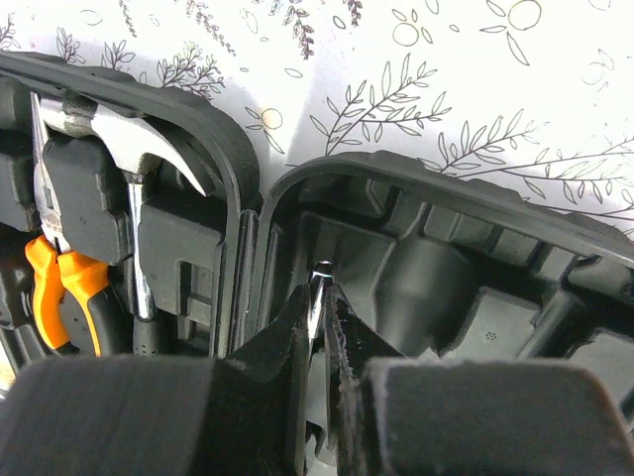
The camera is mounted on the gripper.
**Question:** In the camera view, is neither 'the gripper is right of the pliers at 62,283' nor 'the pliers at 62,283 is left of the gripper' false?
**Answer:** yes

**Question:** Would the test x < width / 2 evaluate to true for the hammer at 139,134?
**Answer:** yes

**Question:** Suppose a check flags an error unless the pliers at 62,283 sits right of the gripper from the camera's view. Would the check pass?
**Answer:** no

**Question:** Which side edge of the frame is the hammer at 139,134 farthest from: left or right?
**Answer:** right

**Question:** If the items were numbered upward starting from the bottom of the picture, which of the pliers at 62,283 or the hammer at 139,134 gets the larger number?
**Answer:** the hammer

